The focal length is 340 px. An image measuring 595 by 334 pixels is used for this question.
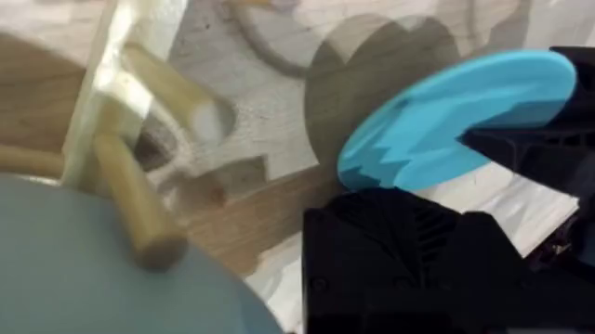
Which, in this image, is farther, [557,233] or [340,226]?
[557,233]

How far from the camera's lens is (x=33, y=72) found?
3.59 inches

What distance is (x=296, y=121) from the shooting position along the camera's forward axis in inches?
6.03

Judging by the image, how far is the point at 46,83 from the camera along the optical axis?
0.308 ft

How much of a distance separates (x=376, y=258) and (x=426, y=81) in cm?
7.4

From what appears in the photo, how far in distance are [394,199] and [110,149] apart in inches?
5.24

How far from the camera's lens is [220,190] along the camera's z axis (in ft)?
0.477

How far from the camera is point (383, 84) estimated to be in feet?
0.581

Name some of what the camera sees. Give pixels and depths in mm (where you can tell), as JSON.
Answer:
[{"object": "turquoise plate", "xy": [446, 122], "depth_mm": 165}, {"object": "pale blue plate", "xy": [85, 270]}, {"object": "dish rack", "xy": [140, 199], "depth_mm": 64}]

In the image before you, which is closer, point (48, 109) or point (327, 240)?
point (48, 109)

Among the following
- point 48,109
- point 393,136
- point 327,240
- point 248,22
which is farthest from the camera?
point 393,136

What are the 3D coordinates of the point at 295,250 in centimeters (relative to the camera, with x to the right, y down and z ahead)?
(0.0, 4.6, 19.4)

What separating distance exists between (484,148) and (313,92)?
95 mm

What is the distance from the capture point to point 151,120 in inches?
4.56

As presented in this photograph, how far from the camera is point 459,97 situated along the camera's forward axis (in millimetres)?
149

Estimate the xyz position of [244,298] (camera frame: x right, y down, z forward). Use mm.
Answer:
(-10, 25, 65)

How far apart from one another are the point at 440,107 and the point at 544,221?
0.514 metres

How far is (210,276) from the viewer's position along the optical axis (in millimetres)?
64
